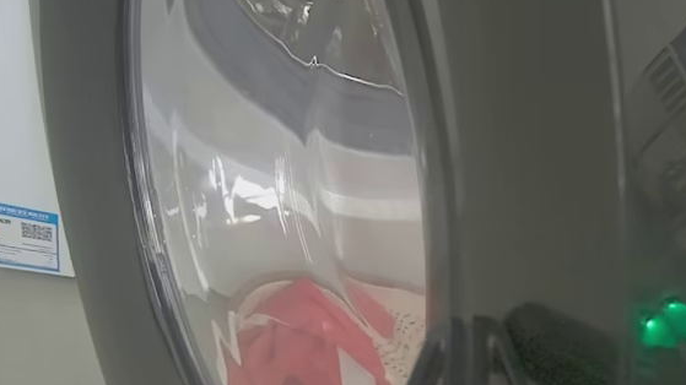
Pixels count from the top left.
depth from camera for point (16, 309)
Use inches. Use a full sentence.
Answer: From the viewpoint of this photo, point (16, 309) is 28.8 in away.
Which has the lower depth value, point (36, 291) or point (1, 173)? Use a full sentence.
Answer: Comparing how far point (36, 291) and point (1, 173) are from the camera, the nearer is point (1, 173).
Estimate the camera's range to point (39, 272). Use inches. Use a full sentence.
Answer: The distance from the camera to point (39, 272) comes out to 29.8 in.
